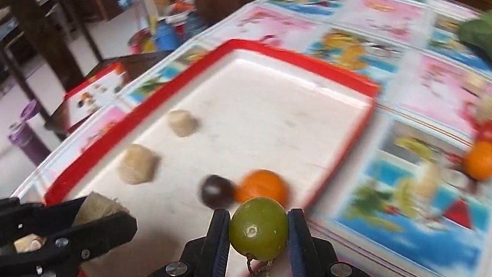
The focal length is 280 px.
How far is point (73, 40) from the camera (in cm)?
284.7
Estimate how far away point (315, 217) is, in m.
0.199
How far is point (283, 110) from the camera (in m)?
0.275
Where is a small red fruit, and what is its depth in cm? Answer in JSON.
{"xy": [490, 132], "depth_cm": 18.6}
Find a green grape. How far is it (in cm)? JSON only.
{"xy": [258, 234], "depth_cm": 10.7}
